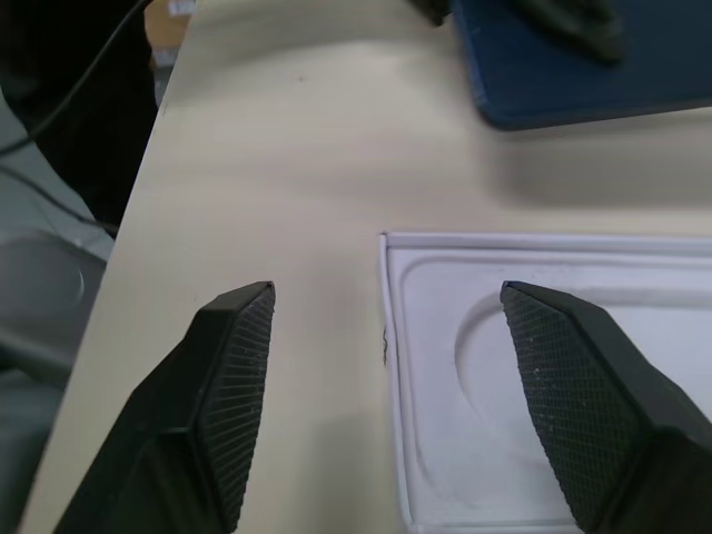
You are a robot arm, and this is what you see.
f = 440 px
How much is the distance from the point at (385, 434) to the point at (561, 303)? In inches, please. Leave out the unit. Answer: 2.9
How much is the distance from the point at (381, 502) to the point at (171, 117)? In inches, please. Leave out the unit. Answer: 7.8
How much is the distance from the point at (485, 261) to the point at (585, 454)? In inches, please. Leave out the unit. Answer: 4.3
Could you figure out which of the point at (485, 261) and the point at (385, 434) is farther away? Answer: point at (485, 261)
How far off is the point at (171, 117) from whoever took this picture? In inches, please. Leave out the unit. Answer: 8.6
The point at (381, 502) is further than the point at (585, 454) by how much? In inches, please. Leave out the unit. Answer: 2.2
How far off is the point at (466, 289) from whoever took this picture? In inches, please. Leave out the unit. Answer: 6.4
